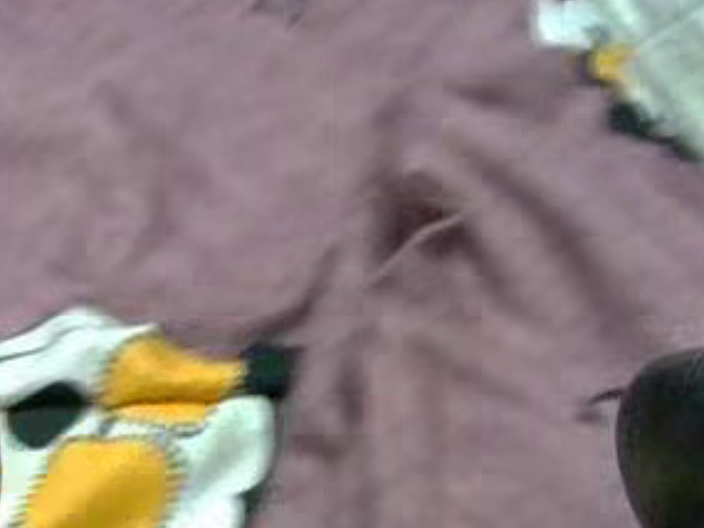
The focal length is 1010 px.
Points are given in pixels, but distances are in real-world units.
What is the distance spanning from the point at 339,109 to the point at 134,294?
137 mm

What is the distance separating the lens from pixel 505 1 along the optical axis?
508 mm

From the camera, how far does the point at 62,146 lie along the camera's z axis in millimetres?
349

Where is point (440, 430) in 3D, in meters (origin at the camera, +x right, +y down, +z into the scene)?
(0.020, 0.039, 0.233)

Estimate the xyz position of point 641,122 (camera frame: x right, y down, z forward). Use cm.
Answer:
(12.4, -6.0, 45.8)

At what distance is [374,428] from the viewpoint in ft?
0.742

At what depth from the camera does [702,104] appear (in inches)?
20.62

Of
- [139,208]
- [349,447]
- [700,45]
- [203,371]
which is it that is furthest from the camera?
[700,45]

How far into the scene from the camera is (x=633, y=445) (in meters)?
0.103

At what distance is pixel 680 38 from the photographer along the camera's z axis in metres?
0.579

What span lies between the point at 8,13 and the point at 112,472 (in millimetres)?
271

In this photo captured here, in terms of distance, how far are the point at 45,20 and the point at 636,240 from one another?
27.9cm

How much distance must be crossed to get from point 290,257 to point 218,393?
0.232 ft

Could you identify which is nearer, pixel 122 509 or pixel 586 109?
pixel 122 509

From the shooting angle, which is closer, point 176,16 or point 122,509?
point 122,509

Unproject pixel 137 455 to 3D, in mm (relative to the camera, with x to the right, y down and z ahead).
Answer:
(-54, 48, 248)

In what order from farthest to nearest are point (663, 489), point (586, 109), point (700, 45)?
point (700, 45) > point (586, 109) > point (663, 489)

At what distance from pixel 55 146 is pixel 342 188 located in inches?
3.99

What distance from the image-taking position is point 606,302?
0.271m

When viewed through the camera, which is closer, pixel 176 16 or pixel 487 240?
pixel 487 240

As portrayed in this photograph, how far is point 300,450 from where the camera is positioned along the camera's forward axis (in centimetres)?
23.0

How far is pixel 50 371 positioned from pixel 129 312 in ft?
0.124

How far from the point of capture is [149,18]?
448 mm
